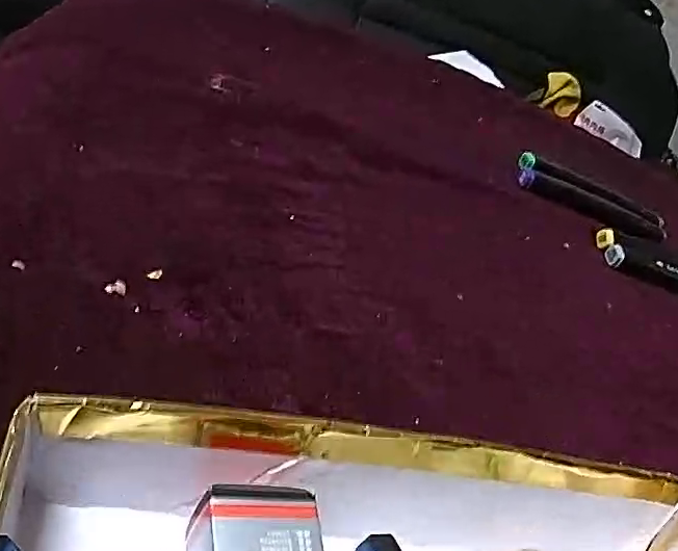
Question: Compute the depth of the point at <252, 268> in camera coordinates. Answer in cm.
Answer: It's 24.5 centimeters away.

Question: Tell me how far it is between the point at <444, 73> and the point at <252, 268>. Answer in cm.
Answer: Approximately 34.7 centimeters.

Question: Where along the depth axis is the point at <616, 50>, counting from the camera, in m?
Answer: That's 1.375 meters.

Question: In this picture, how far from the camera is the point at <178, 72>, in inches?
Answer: Depth: 13.6 inches.

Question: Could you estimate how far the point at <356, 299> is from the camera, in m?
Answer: It's roughly 0.256 meters from the lens.

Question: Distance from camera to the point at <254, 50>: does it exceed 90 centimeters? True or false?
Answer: false

